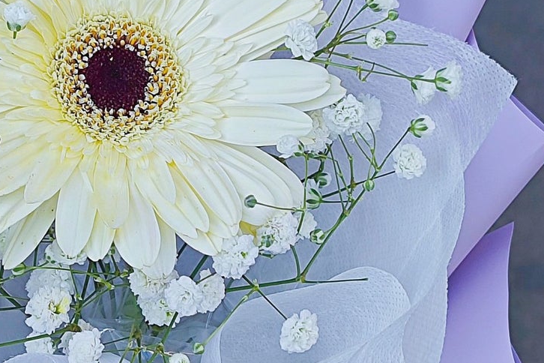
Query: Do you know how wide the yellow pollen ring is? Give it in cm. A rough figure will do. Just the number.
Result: 3
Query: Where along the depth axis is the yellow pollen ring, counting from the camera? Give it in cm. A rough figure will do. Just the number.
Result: 43
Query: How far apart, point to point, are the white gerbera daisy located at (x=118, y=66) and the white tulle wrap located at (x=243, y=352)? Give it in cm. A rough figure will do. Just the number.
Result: 9
